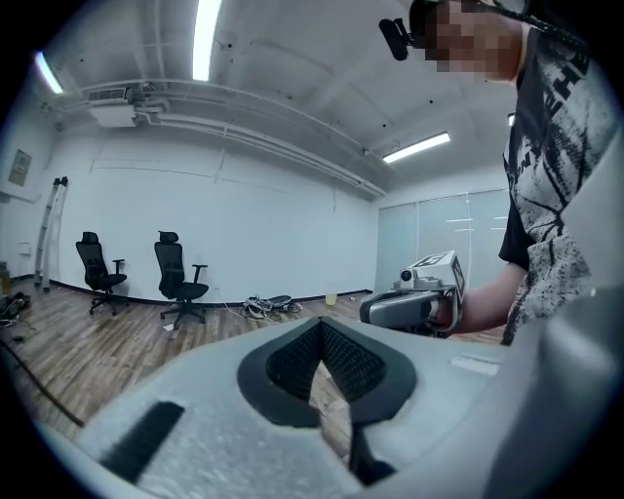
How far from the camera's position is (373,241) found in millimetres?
4102

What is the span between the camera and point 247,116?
2051mm

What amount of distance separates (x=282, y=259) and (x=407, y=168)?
364.3 cm

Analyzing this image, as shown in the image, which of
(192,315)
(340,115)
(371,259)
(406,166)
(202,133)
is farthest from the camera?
(371,259)

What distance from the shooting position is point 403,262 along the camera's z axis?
3.145 meters

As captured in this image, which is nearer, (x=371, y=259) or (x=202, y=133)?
(x=202, y=133)

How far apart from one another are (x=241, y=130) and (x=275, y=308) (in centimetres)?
289.2

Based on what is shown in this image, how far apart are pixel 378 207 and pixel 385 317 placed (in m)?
4.207

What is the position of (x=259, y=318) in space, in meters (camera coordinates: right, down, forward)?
(-0.844, 1.063, 1.969)

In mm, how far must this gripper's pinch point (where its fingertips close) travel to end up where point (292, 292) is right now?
2866

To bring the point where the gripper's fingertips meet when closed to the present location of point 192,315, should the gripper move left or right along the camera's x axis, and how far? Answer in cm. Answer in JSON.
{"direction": "left", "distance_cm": 178.6}

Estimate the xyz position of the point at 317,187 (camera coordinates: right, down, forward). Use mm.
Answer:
(3, -1313, 3170)

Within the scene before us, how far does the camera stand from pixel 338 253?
341.8 cm

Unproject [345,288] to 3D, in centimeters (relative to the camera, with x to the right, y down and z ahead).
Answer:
(69.9, 105.4, 351.8)

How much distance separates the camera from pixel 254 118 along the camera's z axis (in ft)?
6.997

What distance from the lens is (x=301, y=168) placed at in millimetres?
2970

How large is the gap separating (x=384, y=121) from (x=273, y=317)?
412.9 centimetres

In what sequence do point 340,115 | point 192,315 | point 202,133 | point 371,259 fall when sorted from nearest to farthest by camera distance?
point 192,315
point 202,133
point 340,115
point 371,259

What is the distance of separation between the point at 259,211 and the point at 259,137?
1226 millimetres

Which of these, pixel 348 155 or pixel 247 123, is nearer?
pixel 247 123

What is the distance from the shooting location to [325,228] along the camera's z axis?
3.234m

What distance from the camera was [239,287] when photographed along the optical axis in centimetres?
227.6

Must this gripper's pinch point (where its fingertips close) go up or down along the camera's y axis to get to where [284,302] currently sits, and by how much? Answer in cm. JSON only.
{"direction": "down", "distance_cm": 92.1}

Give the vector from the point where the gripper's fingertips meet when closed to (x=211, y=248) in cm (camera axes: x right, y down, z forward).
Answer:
(-169.9, -2.4, 195.1)

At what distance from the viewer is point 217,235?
2.122 metres

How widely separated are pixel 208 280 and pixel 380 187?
4357 millimetres

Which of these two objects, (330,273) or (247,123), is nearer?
(247,123)
